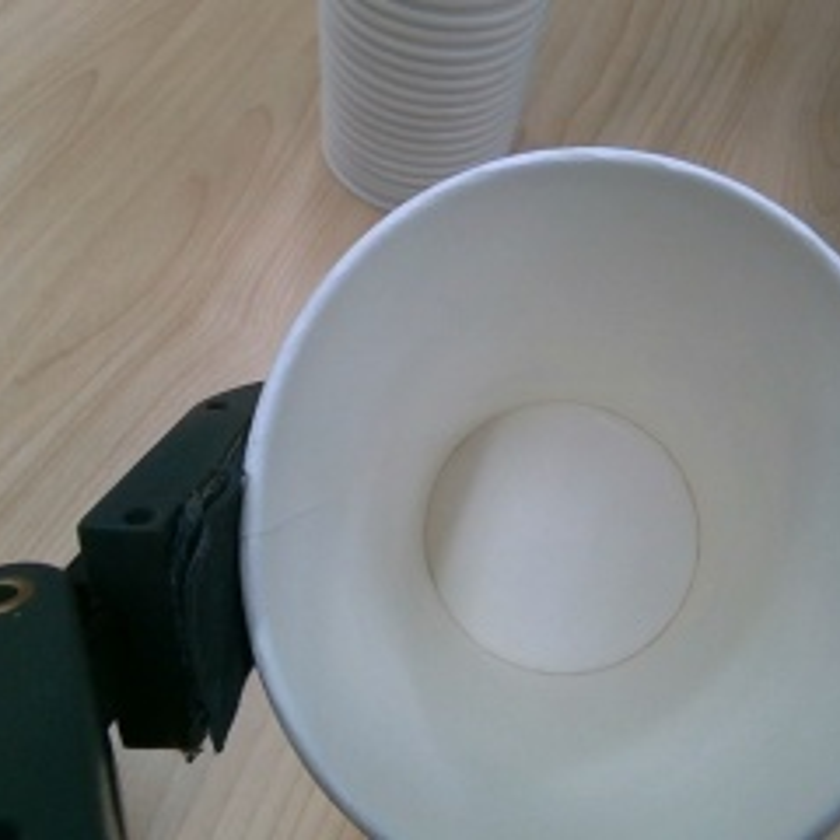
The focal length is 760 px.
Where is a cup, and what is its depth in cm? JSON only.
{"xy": [425, 61], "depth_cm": 22.5}
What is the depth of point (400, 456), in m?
0.11
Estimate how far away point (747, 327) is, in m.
0.09
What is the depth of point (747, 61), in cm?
35.8
